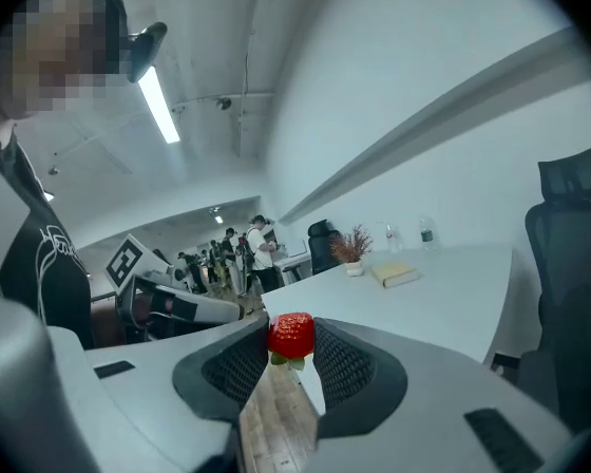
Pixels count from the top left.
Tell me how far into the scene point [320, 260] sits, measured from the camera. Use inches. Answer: Approximately 73.8 in.
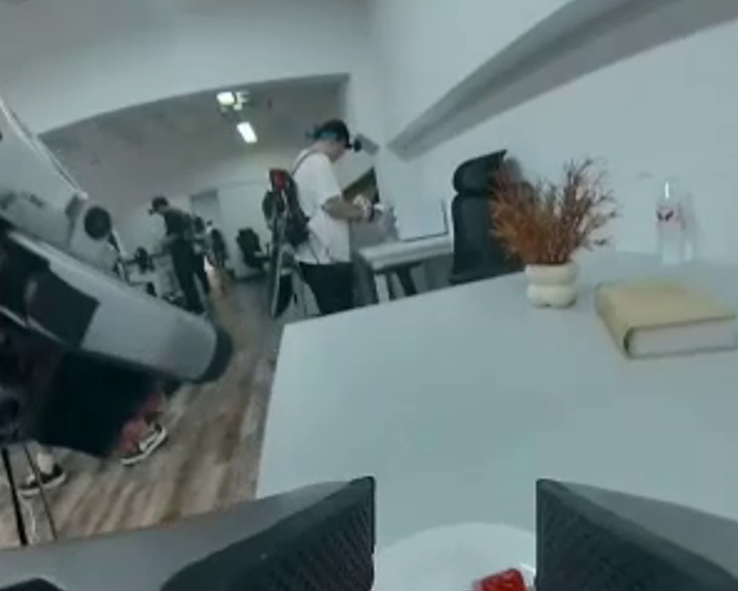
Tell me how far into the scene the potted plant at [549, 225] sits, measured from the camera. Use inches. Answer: Approximately 23.8 in.
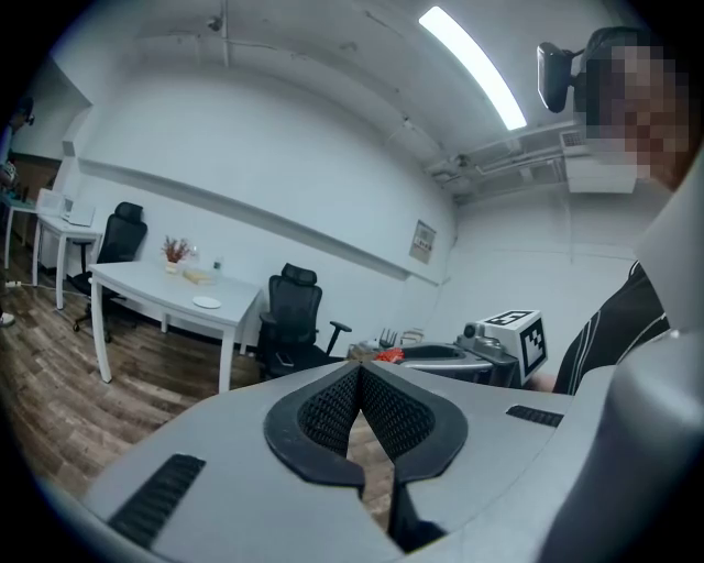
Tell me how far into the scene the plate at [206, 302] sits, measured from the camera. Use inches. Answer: Approximately 26.9 in.
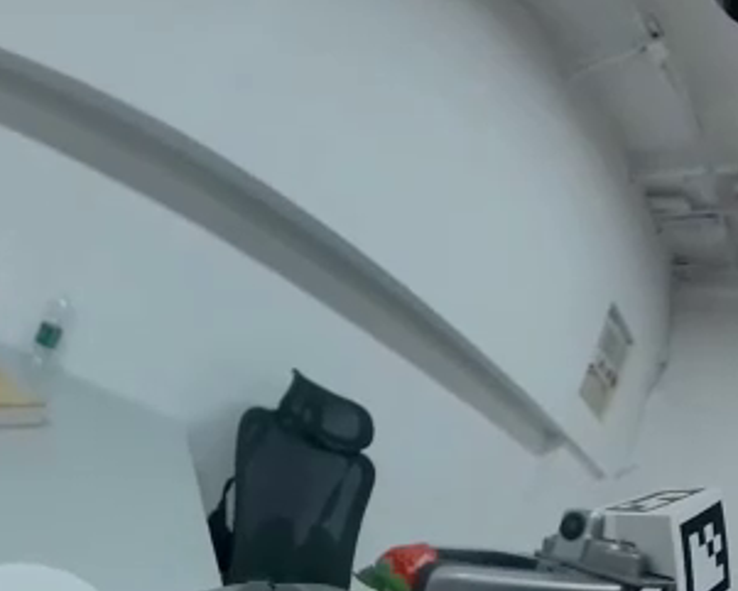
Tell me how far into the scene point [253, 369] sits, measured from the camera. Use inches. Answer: Approximately 43.7 in.
